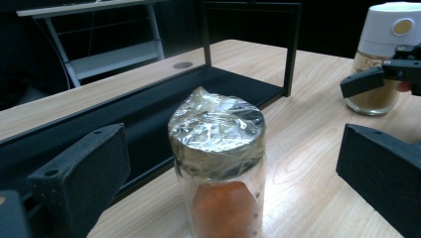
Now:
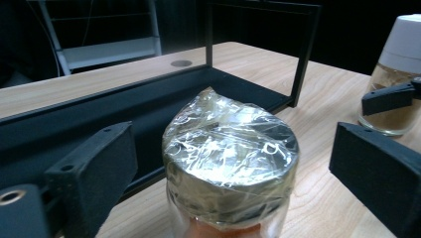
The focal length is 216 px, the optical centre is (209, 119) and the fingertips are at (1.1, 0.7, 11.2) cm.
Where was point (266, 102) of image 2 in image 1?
[261, 94]
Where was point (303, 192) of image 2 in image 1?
[293, 169]
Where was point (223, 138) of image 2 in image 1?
[210, 122]
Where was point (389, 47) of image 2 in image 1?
[365, 35]
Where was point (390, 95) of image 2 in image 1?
[364, 78]
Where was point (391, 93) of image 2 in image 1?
[365, 77]
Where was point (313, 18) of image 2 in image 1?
[295, 15]
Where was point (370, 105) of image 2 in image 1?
[348, 89]
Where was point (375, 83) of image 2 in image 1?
[357, 68]
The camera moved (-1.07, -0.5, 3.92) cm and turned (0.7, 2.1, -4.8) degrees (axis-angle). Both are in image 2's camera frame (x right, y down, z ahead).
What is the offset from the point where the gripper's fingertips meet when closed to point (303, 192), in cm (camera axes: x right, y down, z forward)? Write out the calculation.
Match in image 1: (293, 169)
Lens distortion: small
With the camera's turn undone = (293, 169) rotated by (-0.7, -2.1, 4.8) degrees = (280, 178)
Shift in x = 280 - 303 = -23 px
Pixels from centre = 280 - 209 = 71 px
Depth = (focal length · move right - pixels from centre · move ahead) / shift = (216 · (-1.07) - 71 · 3.92) / (-23) = (-231.12 - 278.32) / (-23) = -509.44 / (-23) = 22.1 cm
Right of the camera ≈ 9.7 cm
Down from the camera ≈ 7.6 cm
Offset = (right, down, depth) - fingertips = (9.7, 7.6, 22.1) - (1.1, 0.7, 11.2) = (8.6, 6.9, 10.9) cm
Between the fingers? no
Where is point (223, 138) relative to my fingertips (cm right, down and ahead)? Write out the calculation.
Match in image 1: (210, 122)
Lens distortion: small
With the camera's turn undone = (210, 122) rotated by (-0.7, -2.1, 4.8) degrees = (202, 124)
Shift in x = 202 - 223 = -21 px
Pixels from centre = 202 - 209 = -7 px
Depth = (focal length · move right - pixels from centre · move ahead) / shift = (216 · (-1.07) - (-7) · 3.92) / (-21) = (-231.12 - (-27.44)) / (-21) = -203.68 / (-21) = 9.7 cm
Right of the camera = (x - centre x) · depth / focal length = (223 - 209) · 9.7 / 216 = 0.6 cm
Down from the camera = (y - centre y) · depth / focal length = (138 - 119) · 9.7 / 216 = 0.9 cm
Offset = (right, down, depth) - fingertips = (0.6, 0.9, 9.7) - (1.1, 0.7, 11.2) = (-0.5, 0.2, -1.5) cm
Between the fingers? yes
